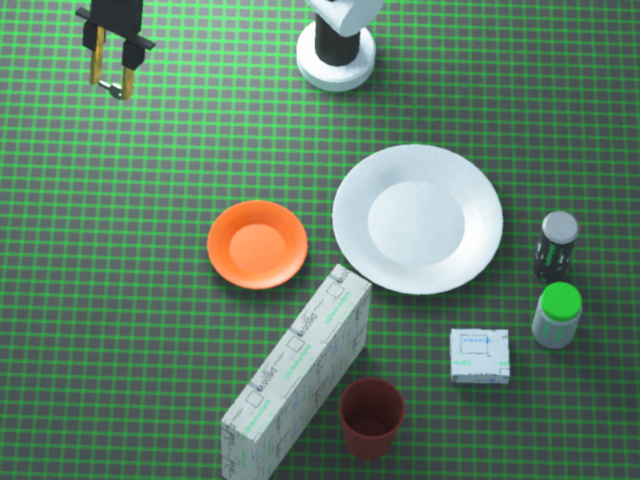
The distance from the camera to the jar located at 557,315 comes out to ten feet.
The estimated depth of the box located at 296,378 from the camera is nine feet.
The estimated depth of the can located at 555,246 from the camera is ten feet.
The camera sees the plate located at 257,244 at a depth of ten feet.
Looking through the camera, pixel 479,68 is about eleven feet away.
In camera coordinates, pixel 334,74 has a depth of eleven feet.
